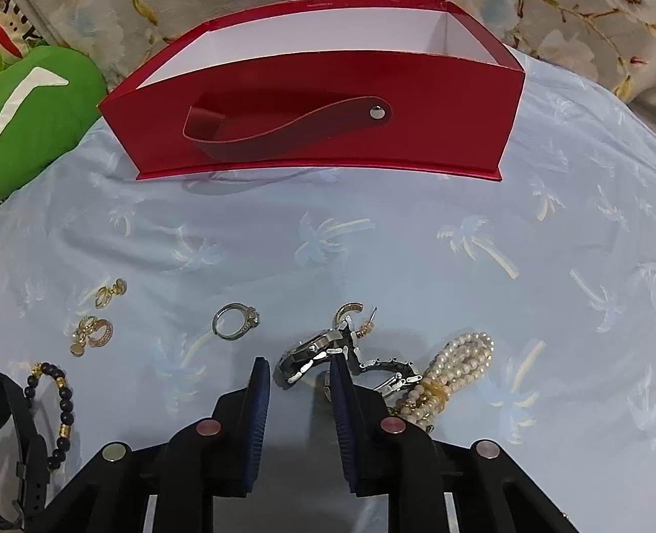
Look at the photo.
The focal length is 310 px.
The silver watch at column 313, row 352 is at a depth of 13.5cm.
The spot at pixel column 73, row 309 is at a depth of 16.6cm.
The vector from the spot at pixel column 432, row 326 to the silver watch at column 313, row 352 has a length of 5.8cm.
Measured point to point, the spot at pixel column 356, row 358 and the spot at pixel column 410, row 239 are 8.0cm apart.
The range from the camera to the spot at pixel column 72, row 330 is 15.5cm.
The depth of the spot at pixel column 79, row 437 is 11.1cm.
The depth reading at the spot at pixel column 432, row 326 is 14.5cm.
